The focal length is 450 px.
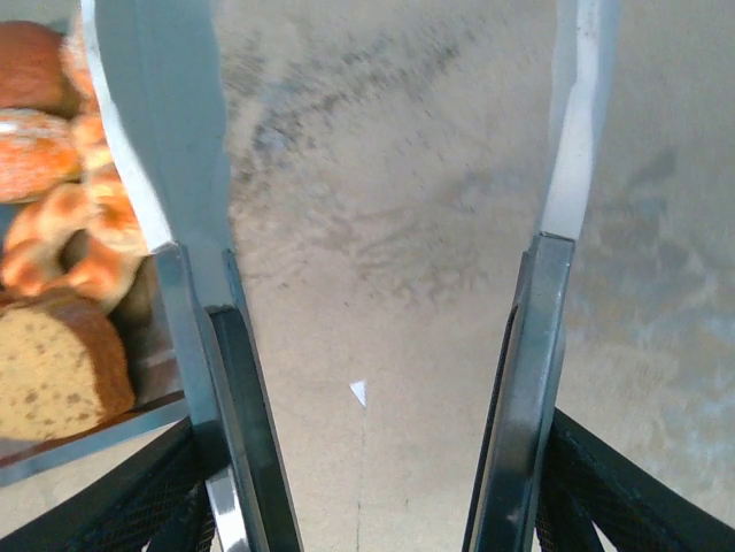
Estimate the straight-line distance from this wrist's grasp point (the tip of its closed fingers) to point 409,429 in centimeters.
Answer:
15.5

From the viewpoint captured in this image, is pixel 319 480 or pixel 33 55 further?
pixel 33 55

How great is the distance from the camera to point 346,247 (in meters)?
0.276

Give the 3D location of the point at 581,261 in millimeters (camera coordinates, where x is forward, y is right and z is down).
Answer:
(239, 114, -6)

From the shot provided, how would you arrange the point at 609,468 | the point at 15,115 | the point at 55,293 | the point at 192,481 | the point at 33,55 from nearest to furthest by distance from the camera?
the point at 609,468 < the point at 192,481 < the point at 55,293 < the point at 15,115 < the point at 33,55

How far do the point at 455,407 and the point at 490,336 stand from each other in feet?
0.139

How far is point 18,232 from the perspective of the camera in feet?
1.015

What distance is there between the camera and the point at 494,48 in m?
0.283

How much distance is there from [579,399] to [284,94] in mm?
267

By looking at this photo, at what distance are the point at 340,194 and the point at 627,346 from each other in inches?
7.15

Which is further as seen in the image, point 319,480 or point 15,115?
point 15,115

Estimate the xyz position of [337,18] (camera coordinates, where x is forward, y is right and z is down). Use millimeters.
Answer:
(320, -22, -182)

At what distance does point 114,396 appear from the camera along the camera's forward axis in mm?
270

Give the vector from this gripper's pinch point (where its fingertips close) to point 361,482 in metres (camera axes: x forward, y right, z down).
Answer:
(0.145, -0.005, 0.079)

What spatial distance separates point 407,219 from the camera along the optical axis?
0.270m

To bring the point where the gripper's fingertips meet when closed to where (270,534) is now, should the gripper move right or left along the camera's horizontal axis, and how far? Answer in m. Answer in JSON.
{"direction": "left", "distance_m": 0.019}

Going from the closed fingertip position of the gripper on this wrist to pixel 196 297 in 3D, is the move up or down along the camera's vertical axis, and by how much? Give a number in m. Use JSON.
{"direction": "up", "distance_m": 0.028}

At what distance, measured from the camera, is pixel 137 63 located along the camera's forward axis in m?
0.098

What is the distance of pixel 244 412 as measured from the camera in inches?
3.45

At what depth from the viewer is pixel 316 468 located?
248mm

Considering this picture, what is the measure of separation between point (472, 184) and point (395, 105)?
0.249 feet

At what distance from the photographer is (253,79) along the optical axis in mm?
326

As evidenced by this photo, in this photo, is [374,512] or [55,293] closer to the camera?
[374,512]

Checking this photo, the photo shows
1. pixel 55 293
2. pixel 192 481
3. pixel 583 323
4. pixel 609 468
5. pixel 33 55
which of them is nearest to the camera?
pixel 609 468

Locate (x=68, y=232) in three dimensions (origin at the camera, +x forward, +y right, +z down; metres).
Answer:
(0.317, -0.213, -0.029)

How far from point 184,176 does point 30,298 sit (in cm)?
26.3

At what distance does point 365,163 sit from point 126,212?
0.471ft
